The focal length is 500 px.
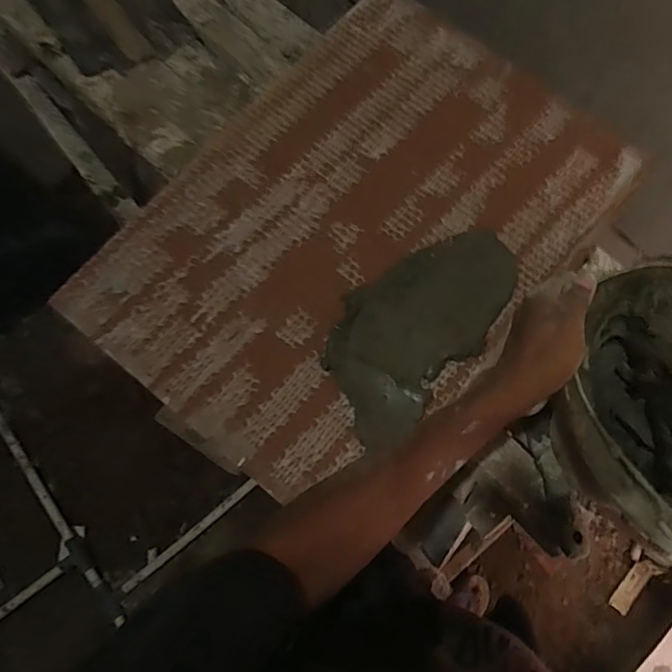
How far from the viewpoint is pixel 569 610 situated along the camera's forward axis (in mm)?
1279

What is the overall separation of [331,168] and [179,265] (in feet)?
0.714

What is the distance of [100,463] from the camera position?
1581mm

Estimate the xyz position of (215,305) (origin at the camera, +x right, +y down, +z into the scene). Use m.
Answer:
(-0.135, -0.033, 0.609)

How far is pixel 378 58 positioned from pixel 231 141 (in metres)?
0.217

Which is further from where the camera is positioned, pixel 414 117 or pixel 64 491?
pixel 64 491

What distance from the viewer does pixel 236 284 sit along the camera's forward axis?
1.979 ft

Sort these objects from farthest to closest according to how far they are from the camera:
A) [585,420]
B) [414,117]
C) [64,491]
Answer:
1. [64,491]
2. [414,117]
3. [585,420]

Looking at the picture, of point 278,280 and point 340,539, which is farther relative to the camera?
point 278,280

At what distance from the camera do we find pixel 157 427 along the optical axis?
1.616 meters

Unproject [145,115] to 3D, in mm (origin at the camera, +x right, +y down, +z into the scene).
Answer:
(-243, -285, 723)

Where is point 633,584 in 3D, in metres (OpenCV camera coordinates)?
(0.847, 0.710, 1.281)

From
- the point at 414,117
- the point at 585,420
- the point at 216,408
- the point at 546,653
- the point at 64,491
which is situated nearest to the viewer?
the point at 585,420

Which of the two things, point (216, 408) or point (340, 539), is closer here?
point (340, 539)

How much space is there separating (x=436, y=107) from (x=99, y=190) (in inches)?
22.97

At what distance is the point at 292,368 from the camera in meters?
0.570

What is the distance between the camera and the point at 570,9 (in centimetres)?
77.4

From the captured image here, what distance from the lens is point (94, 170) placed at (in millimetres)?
925

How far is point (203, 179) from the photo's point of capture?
2.131 feet

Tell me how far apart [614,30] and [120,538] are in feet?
5.475

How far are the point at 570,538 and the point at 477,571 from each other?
3.186 feet

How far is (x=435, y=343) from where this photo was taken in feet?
1.799

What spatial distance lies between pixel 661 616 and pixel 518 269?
1.234 m
